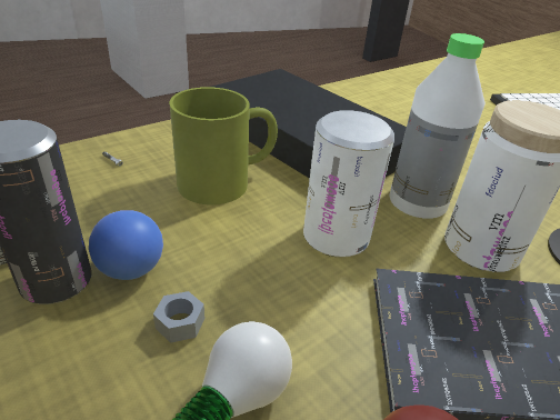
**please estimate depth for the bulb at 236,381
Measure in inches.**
about 10.7 inches

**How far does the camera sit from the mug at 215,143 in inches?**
about 17.2 inches

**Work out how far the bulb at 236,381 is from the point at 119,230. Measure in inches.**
about 6.1 inches

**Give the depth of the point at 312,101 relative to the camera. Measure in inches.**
about 23.8 inches

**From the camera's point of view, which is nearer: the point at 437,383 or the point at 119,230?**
the point at 437,383

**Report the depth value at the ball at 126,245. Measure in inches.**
about 14.0 inches

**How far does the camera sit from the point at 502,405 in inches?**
about 11.7 inches

